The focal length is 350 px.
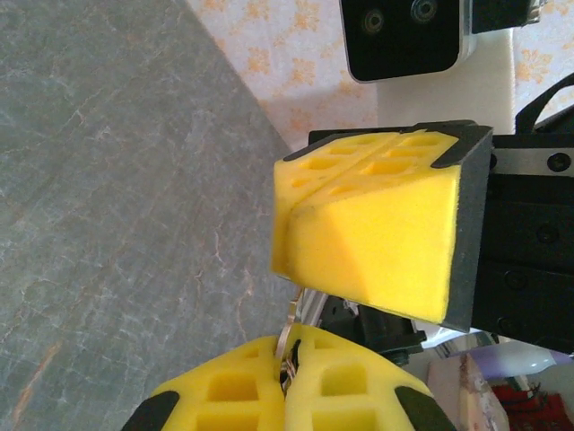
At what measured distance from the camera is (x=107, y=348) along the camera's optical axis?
0.302 m

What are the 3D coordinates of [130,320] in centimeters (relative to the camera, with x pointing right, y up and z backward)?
(-14.2, -9.7, -32.8)

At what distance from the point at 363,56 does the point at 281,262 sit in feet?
0.315

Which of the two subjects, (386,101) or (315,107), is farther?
(315,107)

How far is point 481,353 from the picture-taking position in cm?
82.8

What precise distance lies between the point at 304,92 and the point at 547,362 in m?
0.760

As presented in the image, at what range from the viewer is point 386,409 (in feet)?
0.187

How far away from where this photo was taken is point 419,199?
66 millimetres

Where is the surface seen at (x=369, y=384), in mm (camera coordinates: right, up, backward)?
(16, -30, -64)

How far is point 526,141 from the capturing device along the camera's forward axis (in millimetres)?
113

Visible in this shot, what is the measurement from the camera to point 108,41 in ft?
1.485

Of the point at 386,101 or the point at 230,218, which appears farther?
the point at 230,218

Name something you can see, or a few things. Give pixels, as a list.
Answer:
- key (293, 321)

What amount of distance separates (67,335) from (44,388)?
40 millimetres

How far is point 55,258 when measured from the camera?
0.986ft

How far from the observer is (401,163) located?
3.06 inches

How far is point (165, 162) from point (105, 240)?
5.44 inches
